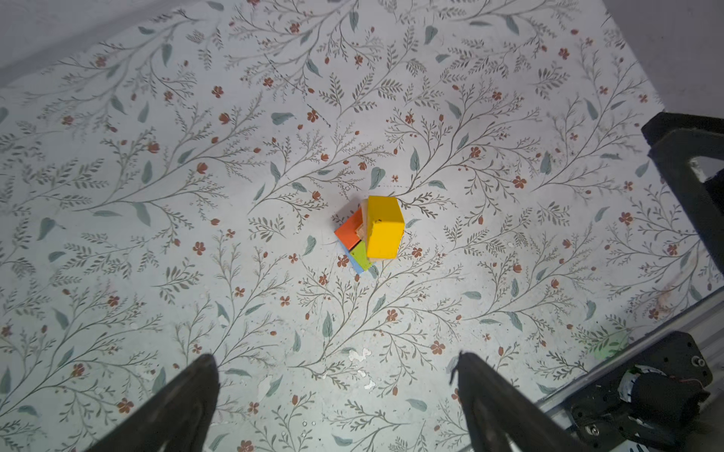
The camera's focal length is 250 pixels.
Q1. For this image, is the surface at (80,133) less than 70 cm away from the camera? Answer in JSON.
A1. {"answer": true}

